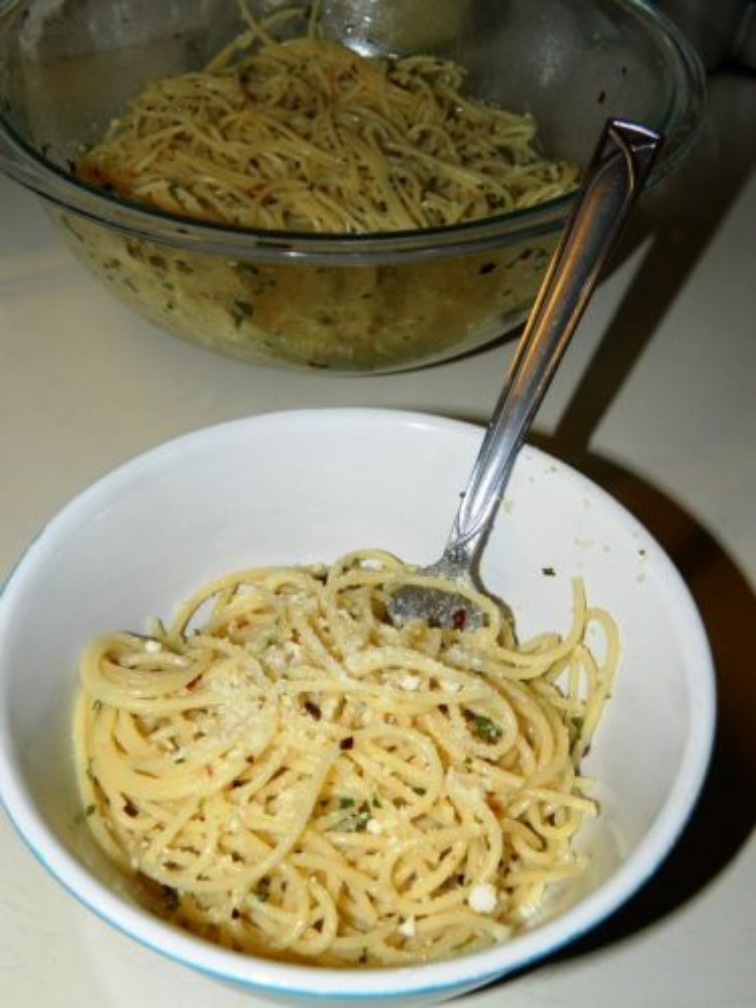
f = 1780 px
(1) Could a parallel gripper set to 8 cm close around the spaghetti near 341,765?
[1] No [2] Yes
Solution: 1
